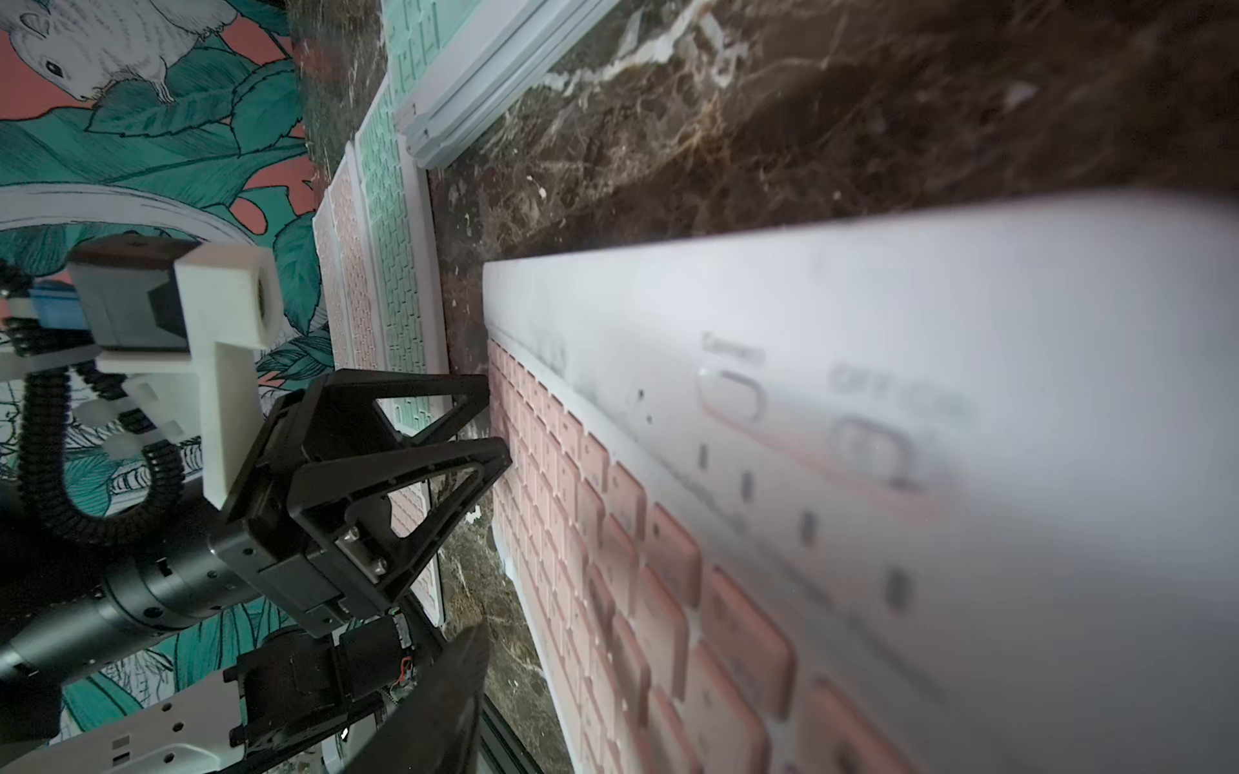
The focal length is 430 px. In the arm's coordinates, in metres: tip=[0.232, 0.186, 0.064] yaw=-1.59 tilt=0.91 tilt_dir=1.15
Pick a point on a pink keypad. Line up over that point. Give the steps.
Pink keypad: at (725, 729)
Spot straight below the gripper: (649, 625)
Offset right in the image ≈ 0.026 m
Offset up in the image ≈ -0.003 m
Image right, in the arm's axes = (cos(yaw), sin(yaw)) = (cos(-1.59), sin(-1.59)) = (-0.019, -1.000)
Image up, in the arm's axes = (-sin(yaw), cos(yaw)) = (1.000, -0.019)
Move = offset right × image right + offset up × image up = 0.026 × (-0.019, -1.000) + (-0.003) × (1.000, -0.019) = (-0.003, -0.026) m
New position = tip + move = (0.232, 0.186) + (-0.003, -0.026) = (0.229, 0.160) m
Length of the move = √((-0.003)² + (-0.026)²) = 0.026 m
Lined up before moving (within 0.02 m)? 0.026 ≥ 0.02, so no
